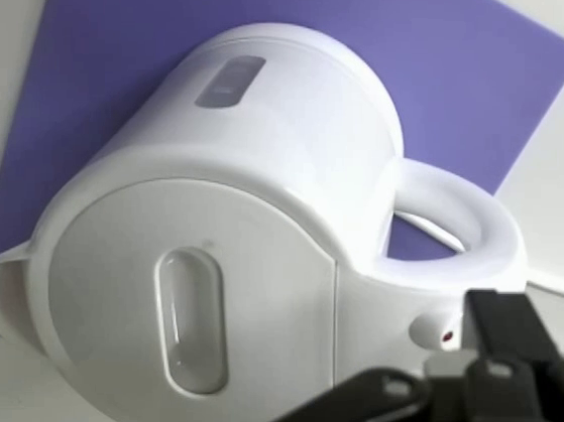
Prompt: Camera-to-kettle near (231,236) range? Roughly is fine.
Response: 0.24 meters

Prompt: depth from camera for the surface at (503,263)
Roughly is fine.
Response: 0.27 meters

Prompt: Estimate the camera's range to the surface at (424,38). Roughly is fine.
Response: 0.38 meters

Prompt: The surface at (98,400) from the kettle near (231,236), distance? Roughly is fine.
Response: 0.09 meters

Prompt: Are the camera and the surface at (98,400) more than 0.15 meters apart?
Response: yes

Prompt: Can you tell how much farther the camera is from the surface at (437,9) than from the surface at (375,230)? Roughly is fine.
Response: 0.09 meters

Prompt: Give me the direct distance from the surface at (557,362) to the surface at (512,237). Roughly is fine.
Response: 0.18 meters

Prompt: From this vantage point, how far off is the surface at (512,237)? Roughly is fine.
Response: 0.30 meters

